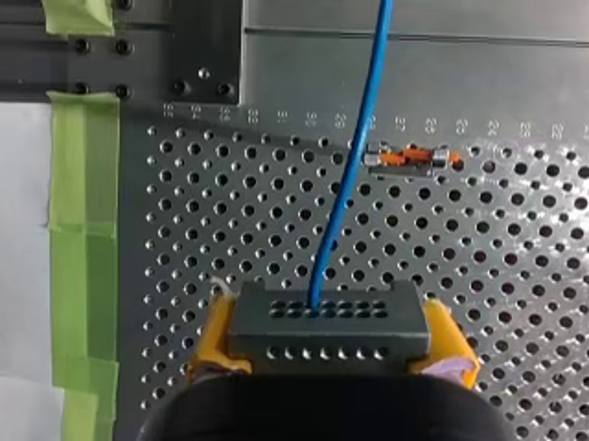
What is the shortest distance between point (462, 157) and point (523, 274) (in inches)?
3.55

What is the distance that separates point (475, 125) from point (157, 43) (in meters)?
0.222

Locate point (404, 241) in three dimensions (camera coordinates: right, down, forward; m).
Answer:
(0.075, 0.014, 0.375)

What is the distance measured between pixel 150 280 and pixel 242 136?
0.124 m

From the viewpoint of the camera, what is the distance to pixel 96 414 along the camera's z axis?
0.422 metres

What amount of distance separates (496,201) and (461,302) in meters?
0.073

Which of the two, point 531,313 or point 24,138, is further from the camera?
point 24,138

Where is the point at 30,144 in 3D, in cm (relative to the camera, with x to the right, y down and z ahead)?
(-18.8, -5.4, 40.9)

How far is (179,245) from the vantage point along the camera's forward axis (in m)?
0.403

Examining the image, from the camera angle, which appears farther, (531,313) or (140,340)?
(140,340)

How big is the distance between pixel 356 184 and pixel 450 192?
0.063m

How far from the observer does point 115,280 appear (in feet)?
1.343

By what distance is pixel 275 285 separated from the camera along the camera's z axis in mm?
392

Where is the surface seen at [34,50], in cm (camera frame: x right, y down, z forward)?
(-18.5, -12.1, 40.9)

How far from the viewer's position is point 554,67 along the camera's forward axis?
13.77 inches

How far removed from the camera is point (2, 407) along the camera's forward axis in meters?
0.435

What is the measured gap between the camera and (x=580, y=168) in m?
0.353

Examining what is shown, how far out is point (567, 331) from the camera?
0.364m

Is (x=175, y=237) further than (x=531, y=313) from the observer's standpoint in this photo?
Yes

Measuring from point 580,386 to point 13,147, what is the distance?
431 mm

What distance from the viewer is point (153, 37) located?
1.272ft
